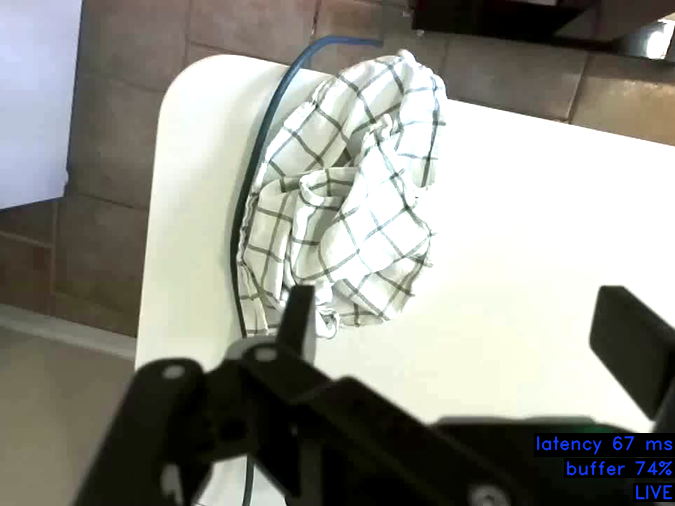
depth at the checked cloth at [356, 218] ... 485 millimeters.
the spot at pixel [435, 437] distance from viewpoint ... 82 millimeters.
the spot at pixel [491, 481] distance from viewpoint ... 72 millimeters.
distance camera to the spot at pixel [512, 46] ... 1240 millimeters.
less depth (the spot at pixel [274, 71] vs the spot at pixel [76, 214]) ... The spot at pixel [274, 71].
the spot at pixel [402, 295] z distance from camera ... 549 millimeters.
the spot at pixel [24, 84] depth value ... 1185 millimeters.
